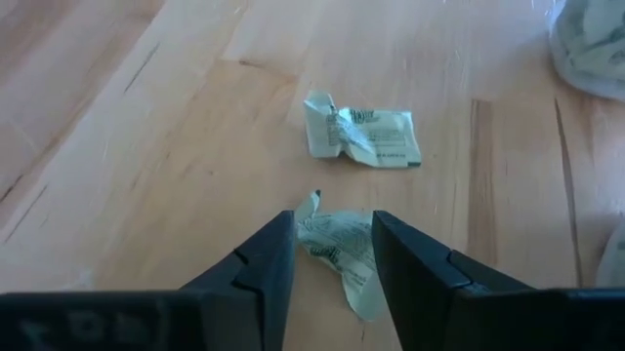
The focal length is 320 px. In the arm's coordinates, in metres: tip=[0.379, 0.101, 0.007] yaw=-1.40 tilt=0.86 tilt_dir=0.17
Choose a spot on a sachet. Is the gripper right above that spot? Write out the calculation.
Sachet: at (340, 247)
Going straight down, the gripper lands at: (339, 237)
Offset right in the picture: about 0.000 m
Offset up in the picture: about -0.003 m
Picture right, in the arm's axes = (cos(yaw), sin(yaw)) = (cos(-1.40), sin(-1.40)) = (0.170, -0.985)
Picture up, in the arm's axes = (-sin(yaw), cos(yaw)) = (0.985, 0.170)
Move = offset right * picture right + offset up * picture up = 0.000 * (0.170, -0.985) + (-0.003) * (0.985, 0.170) = (-0.003, -0.001) m
New position = tip + move = (0.379, 0.101) + (-0.003, -0.001) = (0.376, 0.100) m
Distance to move = sqrt((-0.003)^2 + (-0.001)^2) = 0.003 m
Lined up (within 0.02 m)? 0.003 < 0.02, so yes
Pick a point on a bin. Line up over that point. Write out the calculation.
Bin: at (593, 44)
Going straight down, the gripper lands at: (339, 237)
Offset right in the picture: about 0.123 m
Offset up in the picture: about 0.091 m
Picture right, in the arm's axes = (cos(yaw), sin(yaw)) = (cos(-1.40), sin(-1.40)) = (0.170, -0.985)
Picture up, in the arm's axes = (-sin(yaw), cos(yaw)) = (0.985, 0.170)
Move = offset right * picture right + offset up * picture up = 0.123 * (0.170, -0.985) + 0.091 * (0.985, 0.170) = (0.111, -0.106) m
New position = tip + move = (0.379, 0.101) + (0.111, -0.106) = (0.490, -0.005) m
Distance to move = sqrt(0.111^2 + (-0.106)^2) = 0.153 m
Lined up already (within 0.02 m)? 0.153 >= 0.02, so no
